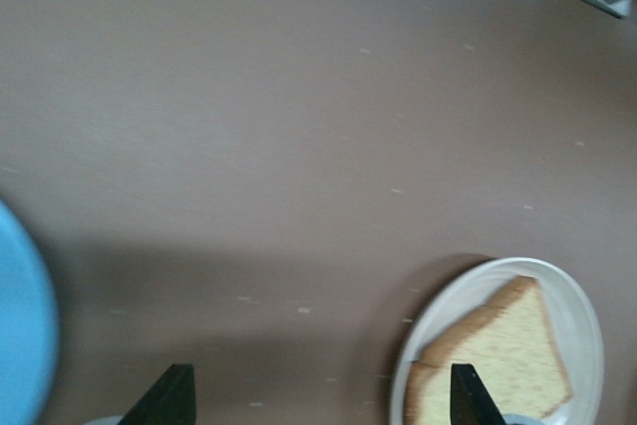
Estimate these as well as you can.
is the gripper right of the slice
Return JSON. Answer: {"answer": false}
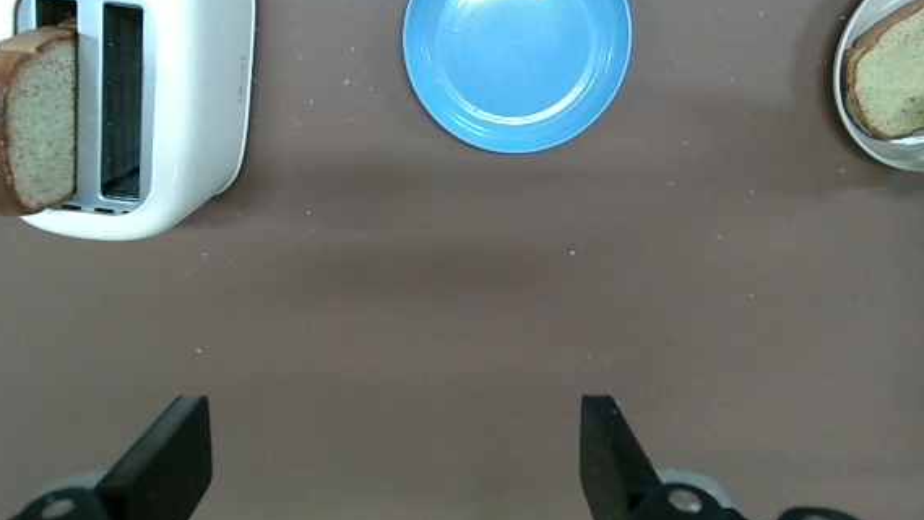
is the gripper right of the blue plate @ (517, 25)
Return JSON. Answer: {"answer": false}
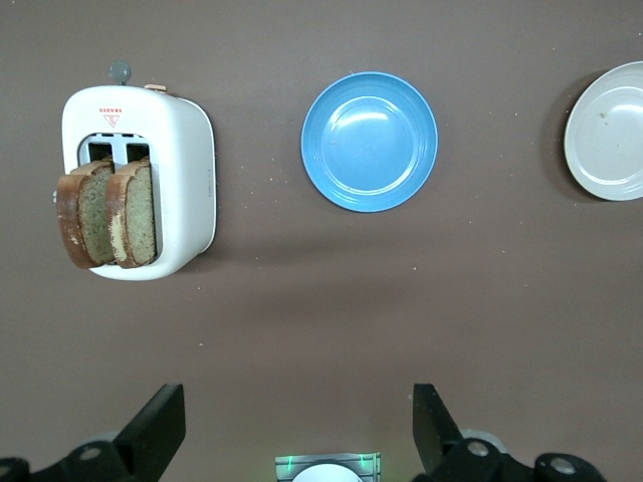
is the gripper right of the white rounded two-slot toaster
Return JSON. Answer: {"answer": true}
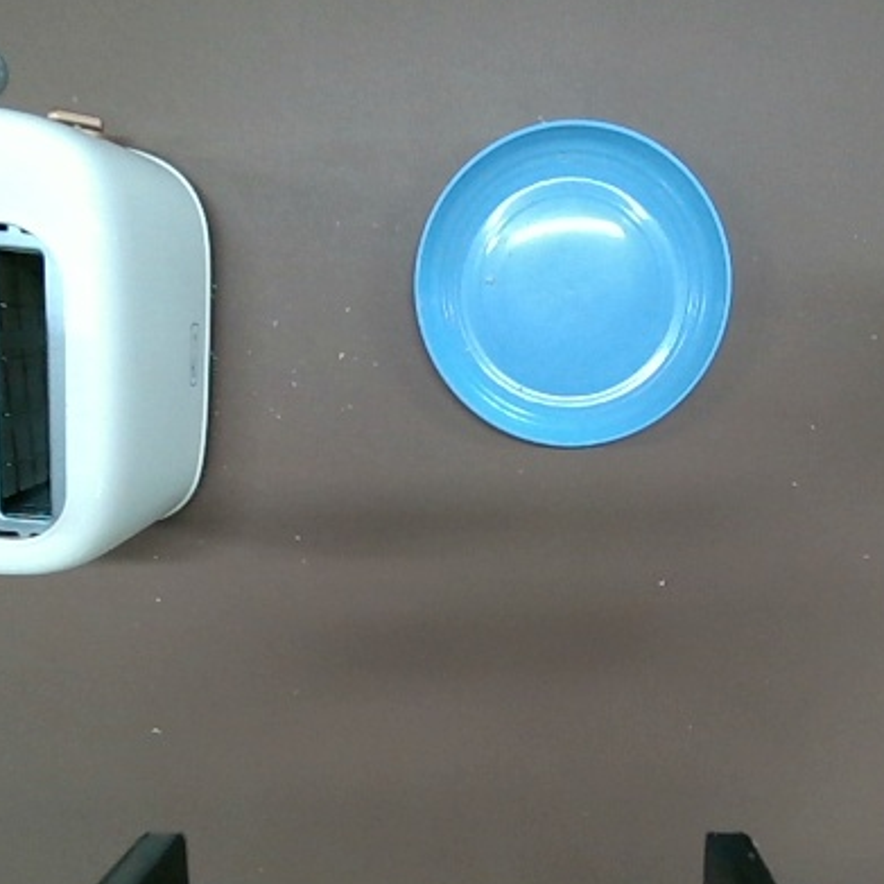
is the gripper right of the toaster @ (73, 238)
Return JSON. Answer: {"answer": true}
